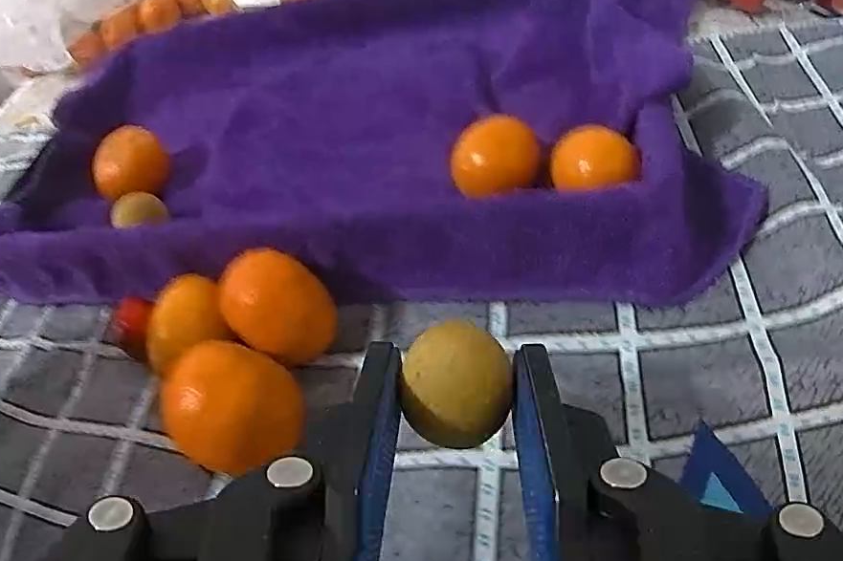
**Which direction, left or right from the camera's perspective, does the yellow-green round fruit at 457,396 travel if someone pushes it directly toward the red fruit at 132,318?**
Left.

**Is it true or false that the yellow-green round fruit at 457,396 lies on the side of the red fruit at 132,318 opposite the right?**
False.

